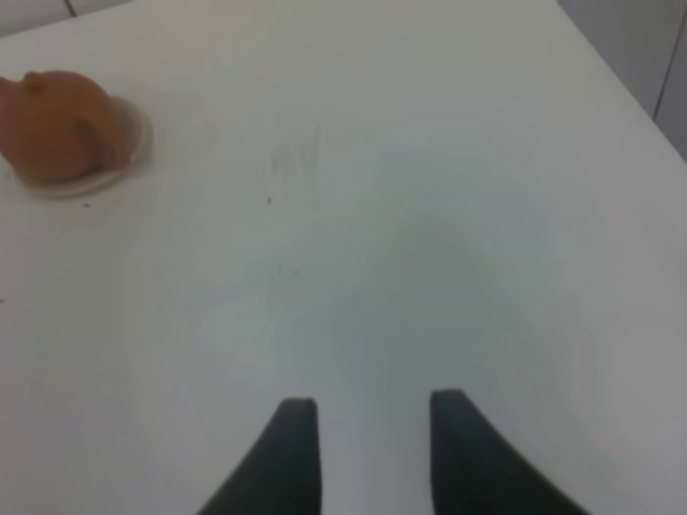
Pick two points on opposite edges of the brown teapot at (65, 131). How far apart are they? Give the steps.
Physical span ≈ 8.2 cm
Edge pixels: (65, 72), (65, 181)
Span in pixels = 181 - 72 = 109 px
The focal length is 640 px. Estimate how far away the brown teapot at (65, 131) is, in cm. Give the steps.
Distance = focal length * physical span / span in pixels = 640 * 8.2 / 109 = 48.1 cm
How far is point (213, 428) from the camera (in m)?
0.376
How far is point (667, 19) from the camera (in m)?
1.034
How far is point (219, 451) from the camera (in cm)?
36.8
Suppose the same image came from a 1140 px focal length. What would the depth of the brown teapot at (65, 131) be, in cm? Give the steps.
Distance = focal length * physical span / span in pixels = 1140 * 8.2 / 109 = 85.8 cm
